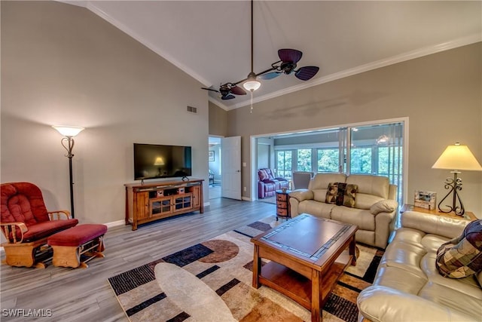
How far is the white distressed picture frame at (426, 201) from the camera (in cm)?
272.5
